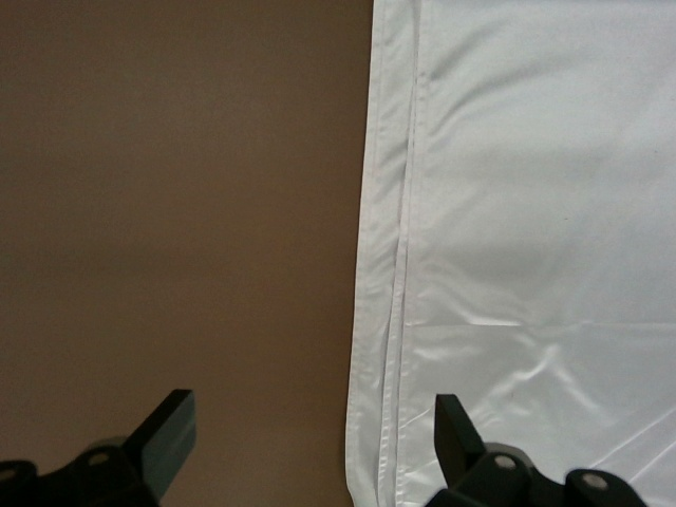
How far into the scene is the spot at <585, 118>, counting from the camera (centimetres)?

around 39.1 centimetres

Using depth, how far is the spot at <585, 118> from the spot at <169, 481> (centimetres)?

around 44.2 centimetres

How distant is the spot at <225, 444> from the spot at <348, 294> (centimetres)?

around 25.4 centimetres

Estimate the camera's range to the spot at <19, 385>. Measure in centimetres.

around 49.3 centimetres

